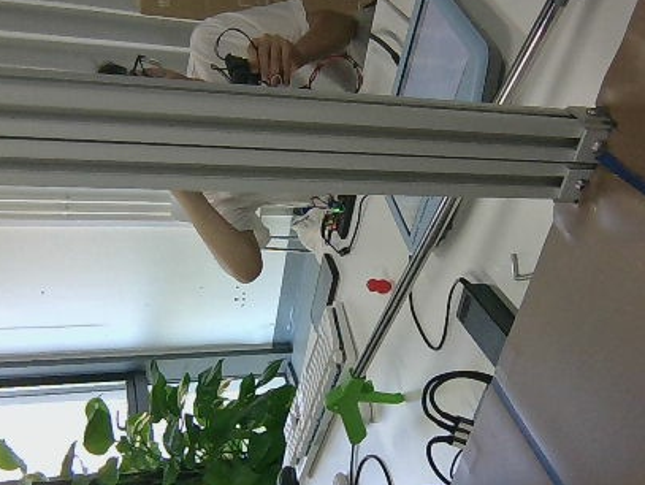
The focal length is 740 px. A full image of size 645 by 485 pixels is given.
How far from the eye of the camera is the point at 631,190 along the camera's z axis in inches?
19.82

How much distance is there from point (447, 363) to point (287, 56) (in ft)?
2.106

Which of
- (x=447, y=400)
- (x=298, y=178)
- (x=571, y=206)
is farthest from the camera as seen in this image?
(x=447, y=400)

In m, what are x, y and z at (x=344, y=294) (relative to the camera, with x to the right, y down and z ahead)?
(0.039, 0.090, 1.279)

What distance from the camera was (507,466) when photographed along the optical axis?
0.652m

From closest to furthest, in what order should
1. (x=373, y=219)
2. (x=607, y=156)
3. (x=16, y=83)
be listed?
(x=16, y=83), (x=607, y=156), (x=373, y=219)

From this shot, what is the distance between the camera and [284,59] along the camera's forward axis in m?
1.285

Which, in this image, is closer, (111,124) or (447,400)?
(111,124)

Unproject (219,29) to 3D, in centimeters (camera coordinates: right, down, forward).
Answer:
(-20.9, -43.4, 153.9)

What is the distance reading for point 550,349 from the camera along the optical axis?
23.24 inches

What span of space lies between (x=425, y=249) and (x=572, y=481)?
342mm

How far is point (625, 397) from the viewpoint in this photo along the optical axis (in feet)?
1.670

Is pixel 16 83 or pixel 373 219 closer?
pixel 16 83

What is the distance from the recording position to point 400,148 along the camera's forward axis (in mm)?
479

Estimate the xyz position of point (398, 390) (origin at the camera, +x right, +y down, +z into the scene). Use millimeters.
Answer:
(111, 216, 1059)

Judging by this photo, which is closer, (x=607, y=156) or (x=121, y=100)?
(x=121, y=100)

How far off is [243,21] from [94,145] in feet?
3.834

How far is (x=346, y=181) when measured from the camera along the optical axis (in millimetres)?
482

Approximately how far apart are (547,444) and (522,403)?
0.046 m

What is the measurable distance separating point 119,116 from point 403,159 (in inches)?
7.01

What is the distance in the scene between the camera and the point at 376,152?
477 millimetres

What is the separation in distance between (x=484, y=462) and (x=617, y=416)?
8.03 inches

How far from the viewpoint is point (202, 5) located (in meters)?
2.774
